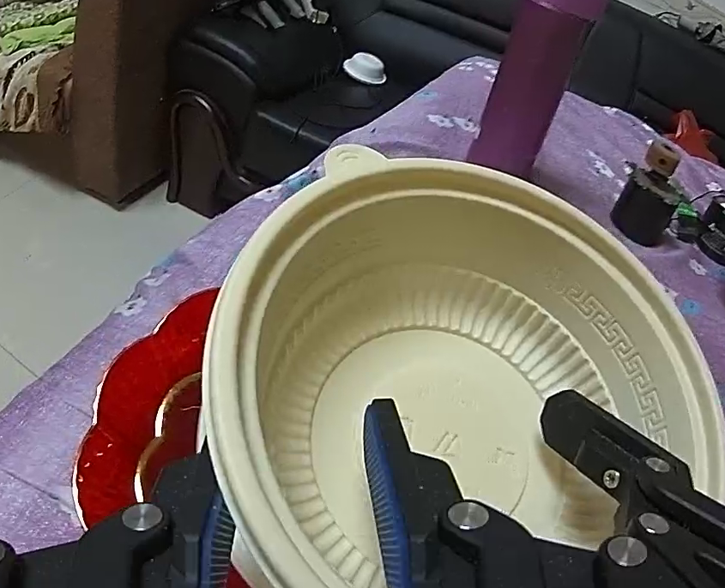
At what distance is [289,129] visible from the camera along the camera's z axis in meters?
1.20

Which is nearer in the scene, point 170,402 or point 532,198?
point 532,198

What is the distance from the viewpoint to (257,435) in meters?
0.09

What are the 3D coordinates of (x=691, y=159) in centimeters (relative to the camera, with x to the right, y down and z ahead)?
(49.5, -19.2, 65.6)

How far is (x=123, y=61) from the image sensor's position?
44.02 inches

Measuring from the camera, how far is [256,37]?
48.75 inches

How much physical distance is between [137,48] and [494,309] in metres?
1.29

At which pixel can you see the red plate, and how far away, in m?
(140, 387), 0.204 m

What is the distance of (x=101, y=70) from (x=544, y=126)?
3.762 feet

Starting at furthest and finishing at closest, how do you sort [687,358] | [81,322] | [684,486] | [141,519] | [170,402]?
[81,322]
[170,402]
[687,358]
[684,486]
[141,519]

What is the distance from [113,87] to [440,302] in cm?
128.1

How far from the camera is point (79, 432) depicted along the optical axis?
21.4 cm

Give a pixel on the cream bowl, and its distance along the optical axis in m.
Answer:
[466, 352], 0.170 m

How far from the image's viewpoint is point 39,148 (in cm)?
155.7

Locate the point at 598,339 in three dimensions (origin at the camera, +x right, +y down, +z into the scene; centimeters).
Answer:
(8.1, 1.6, 16.7)

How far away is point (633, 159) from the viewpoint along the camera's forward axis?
2.000ft

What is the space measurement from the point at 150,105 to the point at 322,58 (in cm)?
50.4

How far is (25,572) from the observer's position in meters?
0.06
